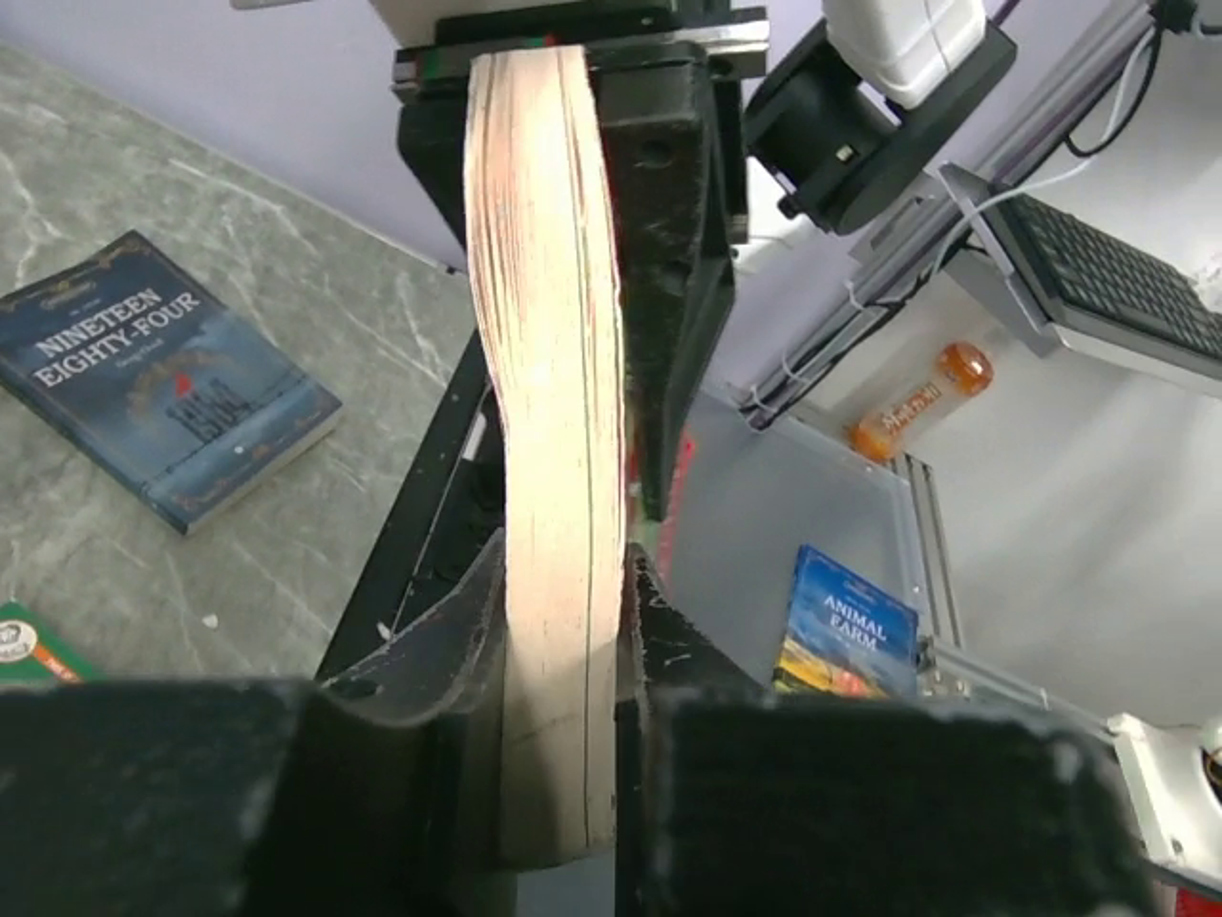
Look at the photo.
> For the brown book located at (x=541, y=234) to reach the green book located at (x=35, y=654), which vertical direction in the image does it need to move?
Down.
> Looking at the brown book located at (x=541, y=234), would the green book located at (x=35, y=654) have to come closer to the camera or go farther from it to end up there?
Closer.
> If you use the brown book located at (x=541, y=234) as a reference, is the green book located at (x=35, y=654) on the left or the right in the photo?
Left.
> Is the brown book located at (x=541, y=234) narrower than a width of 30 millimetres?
Yes.
